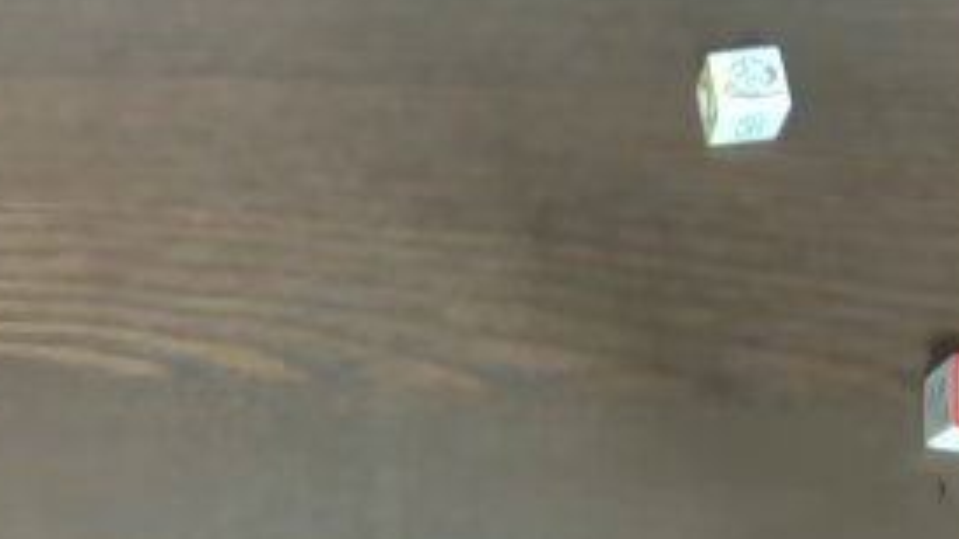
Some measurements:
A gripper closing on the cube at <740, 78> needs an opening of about 35 millimetres.
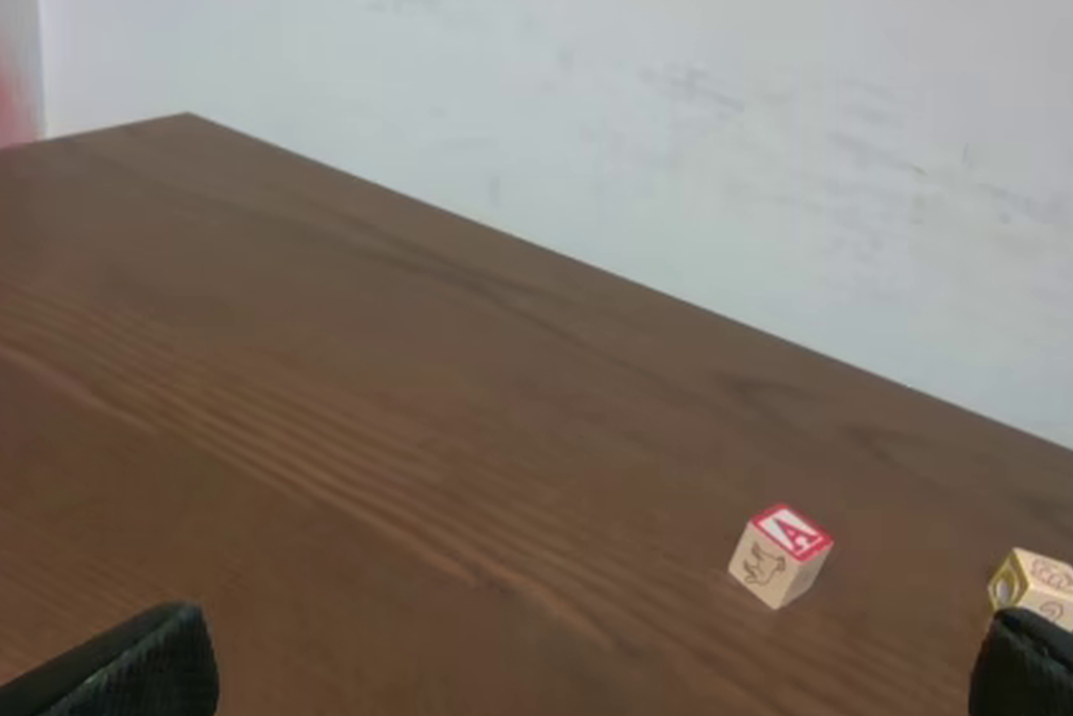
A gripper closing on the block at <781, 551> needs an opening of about 38 millimetres.
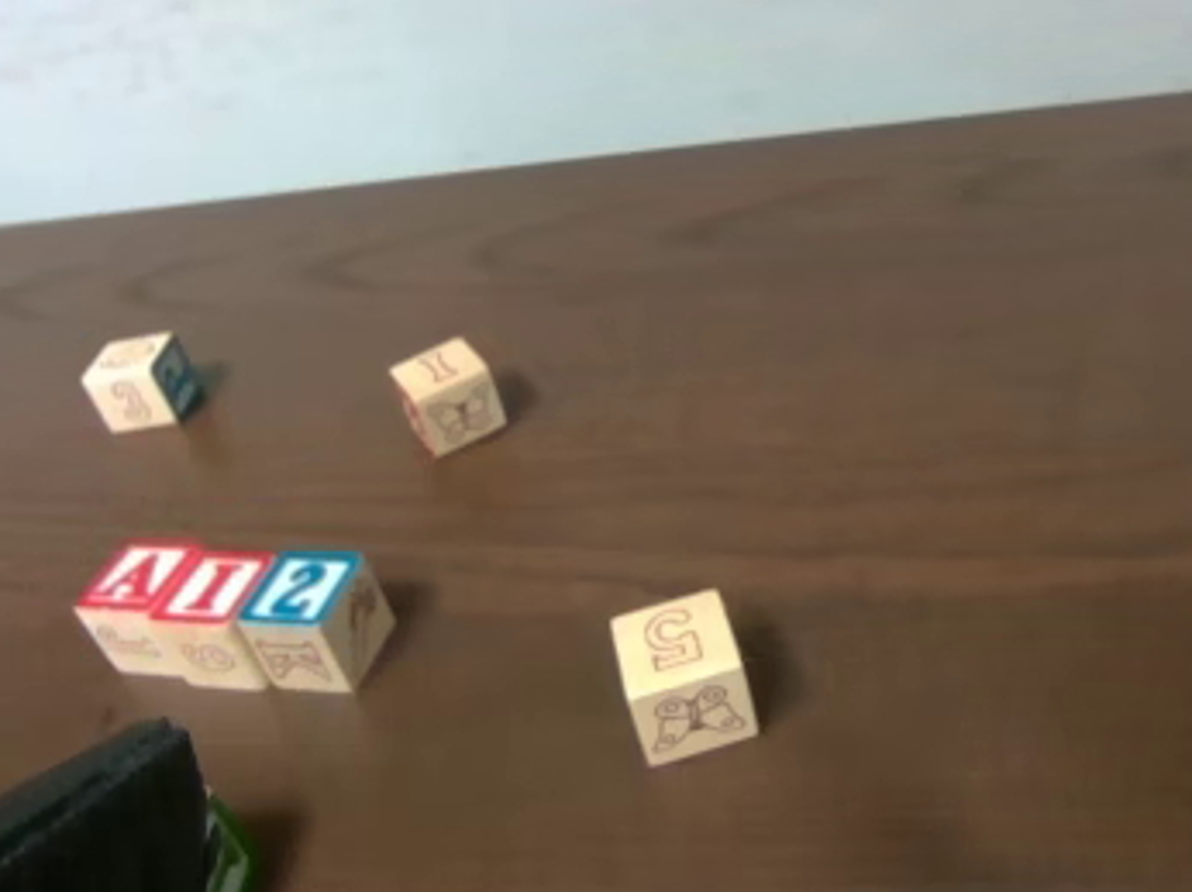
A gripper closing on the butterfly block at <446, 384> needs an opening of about 34 millimetres.
